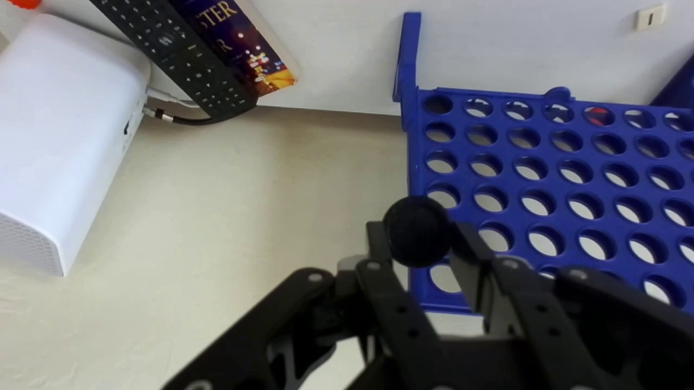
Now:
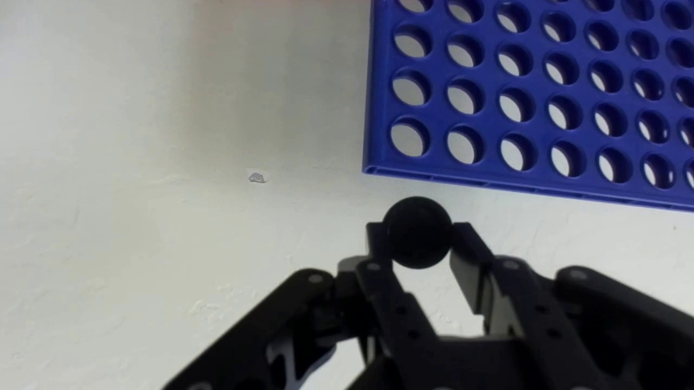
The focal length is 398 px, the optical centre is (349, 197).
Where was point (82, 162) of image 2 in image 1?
[178, 313]
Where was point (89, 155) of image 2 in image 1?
[184, 307]
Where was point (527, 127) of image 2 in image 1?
[561, 260]
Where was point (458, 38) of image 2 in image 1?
[484, 189]
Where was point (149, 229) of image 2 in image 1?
hidden
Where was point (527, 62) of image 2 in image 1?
[551, 203]
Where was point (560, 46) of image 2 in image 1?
[580, 187]
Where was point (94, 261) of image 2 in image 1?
out of view
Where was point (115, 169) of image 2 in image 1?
[203, 319]
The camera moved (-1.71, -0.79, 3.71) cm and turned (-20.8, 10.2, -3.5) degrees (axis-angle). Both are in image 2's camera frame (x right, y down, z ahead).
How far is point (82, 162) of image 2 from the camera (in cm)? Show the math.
Same point in image 1: (178, 313)
Lens distortion: small
Corrected for the turn = (178, 313) rotated by (20.8, -10.2, 3.5) degrees = (91, 155)
Disparity in x = 91 - 82 = 9 px, too small to triangulate
Depth: about 29.1 cm
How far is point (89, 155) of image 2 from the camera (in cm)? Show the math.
Same point in image 1: (184, 307)
Lens distortion: small
Corrected for the turn = (184, 307) rotated by (20.8, -10.2, 3.5) degrees = (97, 150)
Disparity in x = 97 - 89 = 8 px, too small to triangulate
Depth: about 29.3 cm
